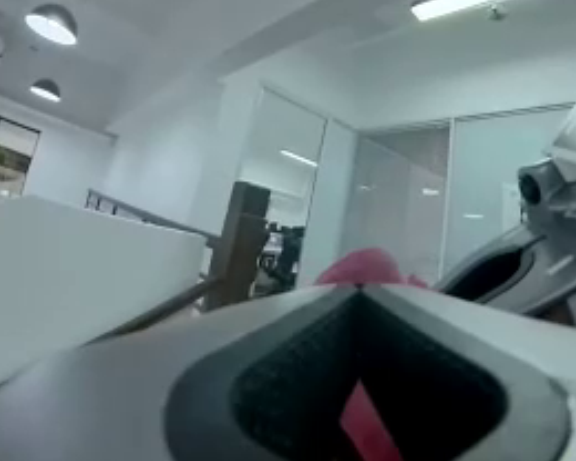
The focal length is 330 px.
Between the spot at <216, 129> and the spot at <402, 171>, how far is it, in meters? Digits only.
1.79
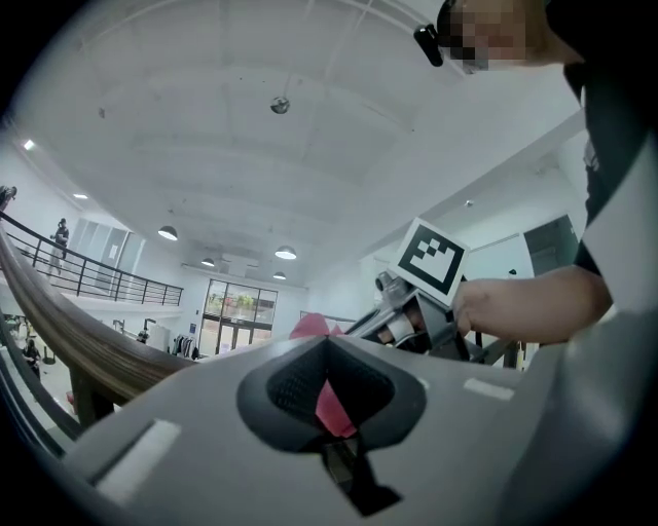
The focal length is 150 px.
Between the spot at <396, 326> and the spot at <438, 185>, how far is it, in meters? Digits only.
1.62
